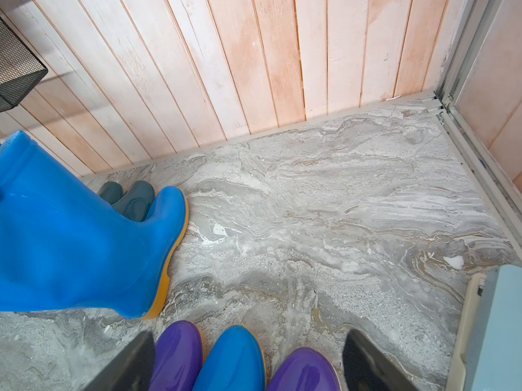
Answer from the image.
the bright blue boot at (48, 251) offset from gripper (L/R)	8.1 in left
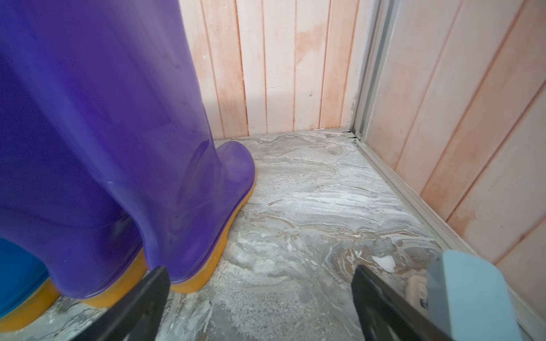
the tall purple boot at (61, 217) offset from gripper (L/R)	6.2 in left
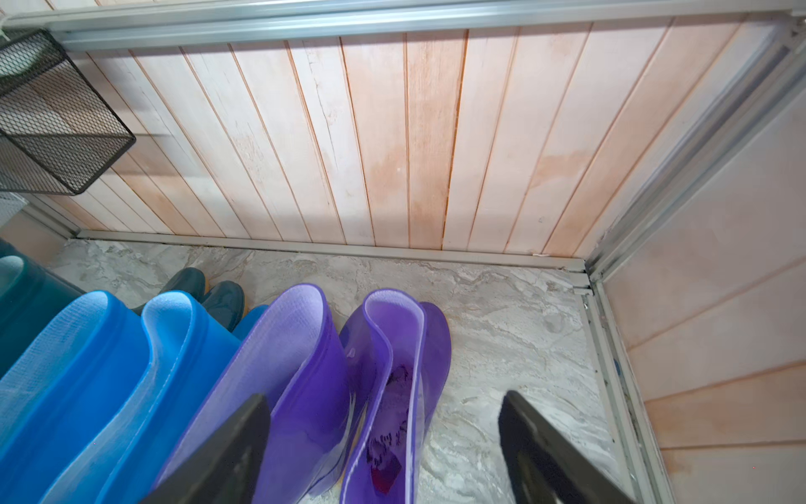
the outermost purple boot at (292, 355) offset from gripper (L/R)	3.0 in left
